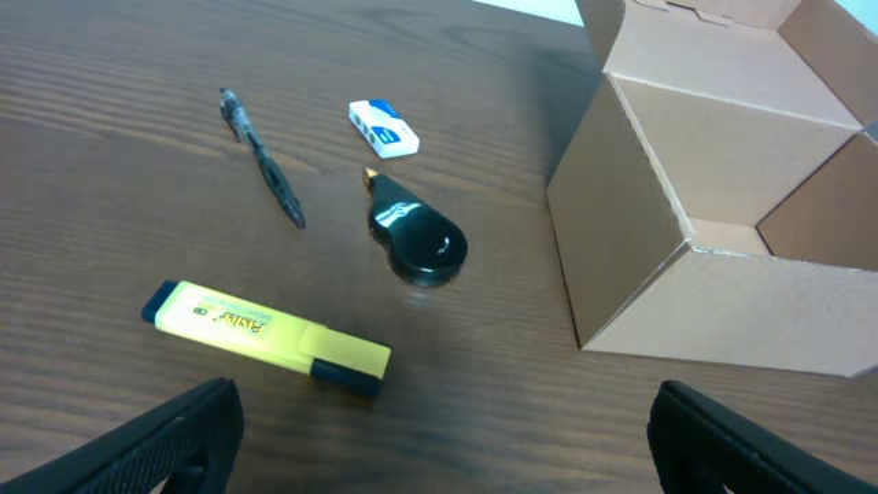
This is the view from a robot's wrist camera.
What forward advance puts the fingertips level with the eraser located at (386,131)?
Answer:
0.251 meters
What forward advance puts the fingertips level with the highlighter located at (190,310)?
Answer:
0.101 meters
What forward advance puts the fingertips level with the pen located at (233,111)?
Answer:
0.246 meters
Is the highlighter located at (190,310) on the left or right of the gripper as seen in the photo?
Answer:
left
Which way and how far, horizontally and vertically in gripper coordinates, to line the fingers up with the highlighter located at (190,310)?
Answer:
0.117 meters to the left; 0.045 meters down
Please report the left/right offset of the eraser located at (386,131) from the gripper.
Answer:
0.040 meters to the left
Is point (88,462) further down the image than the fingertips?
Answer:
yes
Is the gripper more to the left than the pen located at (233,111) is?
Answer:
no
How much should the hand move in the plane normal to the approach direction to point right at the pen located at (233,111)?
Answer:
0.145 meters to the left; 0.022 meters up
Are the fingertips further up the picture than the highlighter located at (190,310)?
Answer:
no
